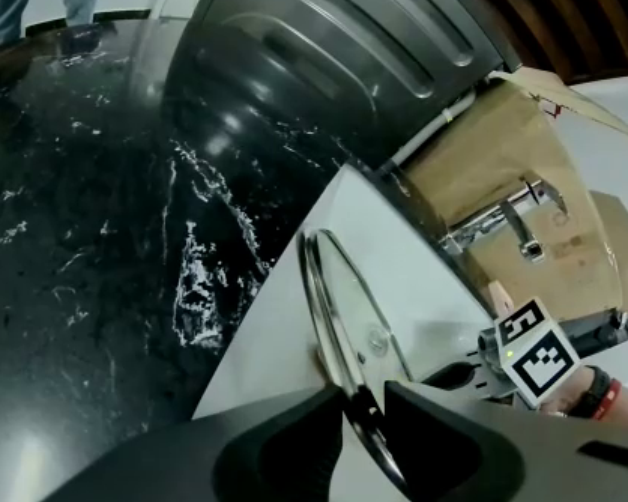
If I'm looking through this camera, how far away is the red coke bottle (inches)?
This photo doesn't show any red coke bottle.
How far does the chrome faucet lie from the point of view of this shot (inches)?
Roughly 8.8 in.
